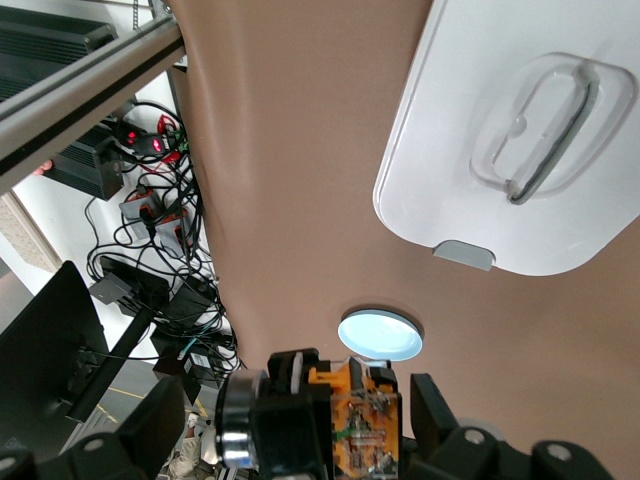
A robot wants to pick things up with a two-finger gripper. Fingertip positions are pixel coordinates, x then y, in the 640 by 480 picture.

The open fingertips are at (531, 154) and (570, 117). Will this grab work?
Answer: No

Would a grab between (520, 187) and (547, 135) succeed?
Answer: No

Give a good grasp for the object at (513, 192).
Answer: [[527, 115], [561, 172]]

